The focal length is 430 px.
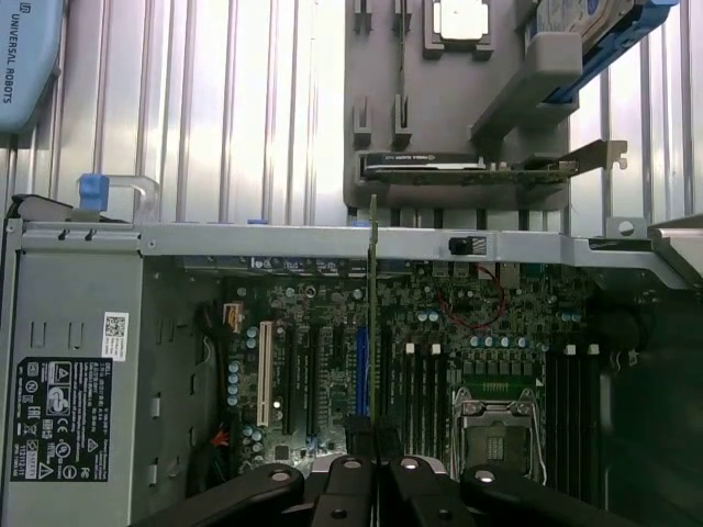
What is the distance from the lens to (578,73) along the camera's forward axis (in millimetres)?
263

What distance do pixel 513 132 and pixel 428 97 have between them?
3.36 inches

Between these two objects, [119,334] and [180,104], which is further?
[180,104]

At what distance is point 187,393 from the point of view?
11.93 inches

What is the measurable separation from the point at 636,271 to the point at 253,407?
0.991 ft

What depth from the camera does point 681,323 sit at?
0.923 feet

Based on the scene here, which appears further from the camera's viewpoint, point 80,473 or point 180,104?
point 180,104

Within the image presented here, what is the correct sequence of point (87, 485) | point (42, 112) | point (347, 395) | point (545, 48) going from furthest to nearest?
point (42, 112)
point (347, 395)
point (545, 48)
point (87, 485)

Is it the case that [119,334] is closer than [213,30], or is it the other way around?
[119,334]

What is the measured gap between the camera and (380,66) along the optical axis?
40.1cm

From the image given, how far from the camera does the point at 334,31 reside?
1.343 feet

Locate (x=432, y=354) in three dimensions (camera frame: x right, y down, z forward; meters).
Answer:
(0.068, 0.071, 0.360)

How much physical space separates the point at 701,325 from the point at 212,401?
350 millimetres

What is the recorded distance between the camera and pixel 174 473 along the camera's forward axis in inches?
10.90

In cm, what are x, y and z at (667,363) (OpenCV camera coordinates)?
(21.9, 6.6, 29.6)

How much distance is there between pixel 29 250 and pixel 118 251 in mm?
48

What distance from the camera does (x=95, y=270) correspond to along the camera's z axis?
22.8cm

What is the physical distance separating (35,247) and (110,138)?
0.215 meters

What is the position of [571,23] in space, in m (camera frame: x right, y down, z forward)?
(0.165, -0.183, 0.318)

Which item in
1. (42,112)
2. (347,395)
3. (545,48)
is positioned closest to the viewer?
(545,48)

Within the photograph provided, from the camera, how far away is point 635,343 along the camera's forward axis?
32.8 centimetres

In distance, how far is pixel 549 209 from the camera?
1.326ft

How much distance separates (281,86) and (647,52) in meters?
0.357
